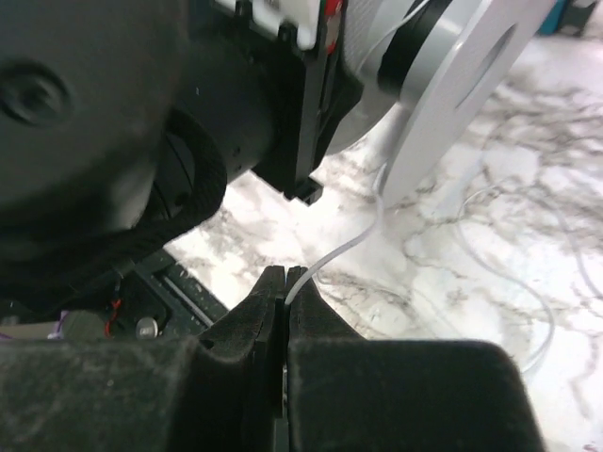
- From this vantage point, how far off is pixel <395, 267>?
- Approximately 32.4 centimeters.
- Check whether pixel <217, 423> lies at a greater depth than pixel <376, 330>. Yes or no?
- no
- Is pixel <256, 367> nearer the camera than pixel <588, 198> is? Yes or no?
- yes
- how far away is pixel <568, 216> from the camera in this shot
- Approximately 28.1 centimeters.
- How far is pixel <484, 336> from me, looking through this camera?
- Its depth is about 29.0 centimeters.
